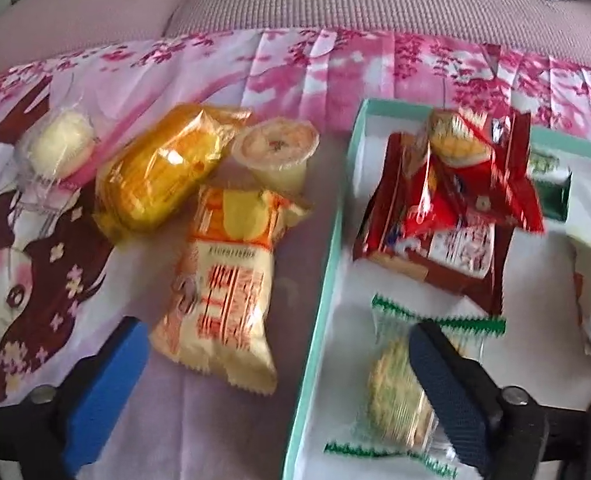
Input: Is the gap between the camera and point (296, 24) smaller than 0.6 m?
Output: Yes
Input: what is distance of point (368, 305) to the camera
Output: 0.173 m
Input: Point (432, 189) is how far from the camera?
Output: 0.135 m
Input: What depth does the camera see point (280, 450) at?
Output: 0.145 m
Input: How far into the scene is point (379, 256), counting from the camera?
Output: 0.173 m
Input: Let me know the depth of point (88, 275).
Output: 0.193 m
Input: Work out how far point (189, 183) is from the camera's viewpoint.
Output: 0.193 m
